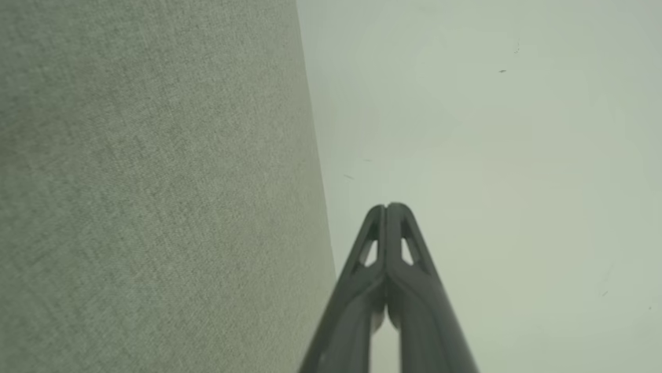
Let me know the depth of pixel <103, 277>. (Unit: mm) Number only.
174

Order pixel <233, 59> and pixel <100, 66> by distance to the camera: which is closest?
pixel <100, 66>

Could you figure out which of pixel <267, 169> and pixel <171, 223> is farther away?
pixel <267, 169>

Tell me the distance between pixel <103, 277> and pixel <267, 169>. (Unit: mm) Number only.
180

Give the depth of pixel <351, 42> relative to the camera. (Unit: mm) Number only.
499

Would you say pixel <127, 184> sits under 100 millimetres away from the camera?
No.

